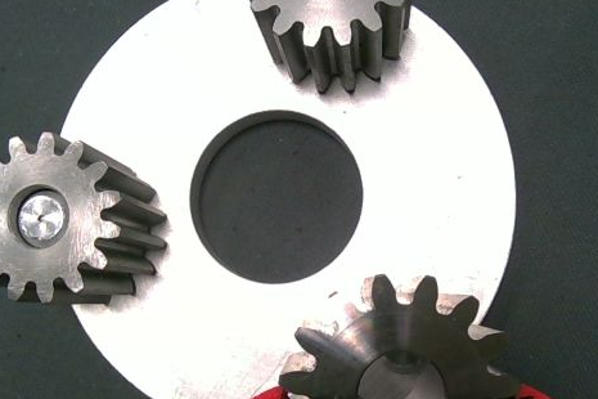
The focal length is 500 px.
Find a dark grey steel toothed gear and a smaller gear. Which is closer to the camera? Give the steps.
Dark grey steel toothed gear: at (328, 21), depth ≈ 12.1 cm
Smaller gear: at (400, 384), depth ≈ 9.0 cm
Comparison: 9.0 < 12.1
Answer: smaller gear
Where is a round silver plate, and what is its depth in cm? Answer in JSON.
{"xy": [203, 336], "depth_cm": 14.6}
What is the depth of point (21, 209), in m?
0.125
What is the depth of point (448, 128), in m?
0.146
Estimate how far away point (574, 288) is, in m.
0.149
